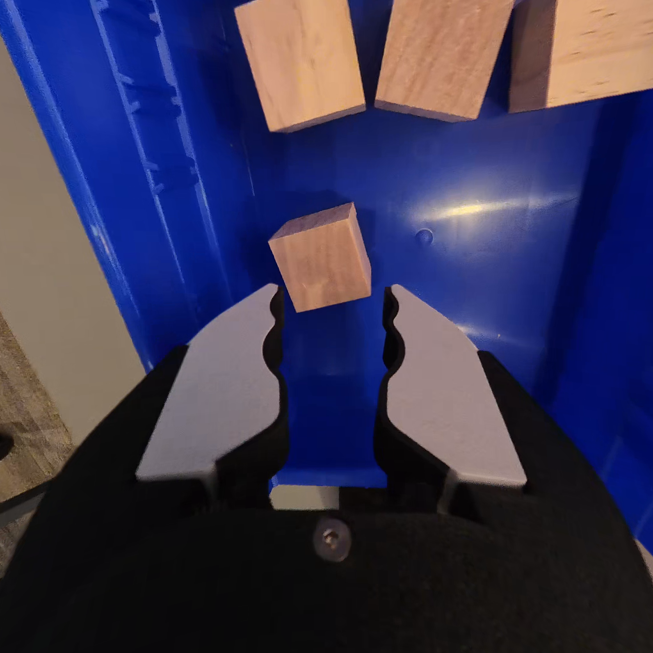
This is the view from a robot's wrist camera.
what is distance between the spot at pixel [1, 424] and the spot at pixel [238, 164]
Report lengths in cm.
~197.9 cm
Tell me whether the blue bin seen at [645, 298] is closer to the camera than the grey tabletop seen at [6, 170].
yes
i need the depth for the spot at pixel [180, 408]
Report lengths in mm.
~76 mm
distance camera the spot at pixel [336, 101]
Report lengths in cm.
~11.8 cm
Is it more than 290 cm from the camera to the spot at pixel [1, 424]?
no
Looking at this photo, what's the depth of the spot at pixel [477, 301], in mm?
~194 mm
